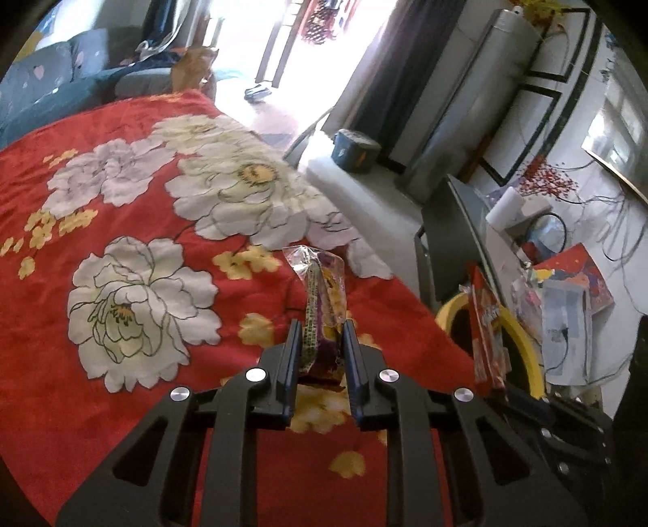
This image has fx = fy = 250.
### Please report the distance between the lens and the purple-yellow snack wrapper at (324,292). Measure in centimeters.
13

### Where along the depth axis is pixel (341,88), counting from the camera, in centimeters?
160

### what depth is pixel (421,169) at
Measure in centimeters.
162

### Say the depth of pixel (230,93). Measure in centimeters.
93

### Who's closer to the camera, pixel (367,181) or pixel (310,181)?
pixel (310,181)

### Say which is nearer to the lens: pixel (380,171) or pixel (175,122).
pixel (175,122)

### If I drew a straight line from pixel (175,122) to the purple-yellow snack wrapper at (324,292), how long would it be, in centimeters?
34

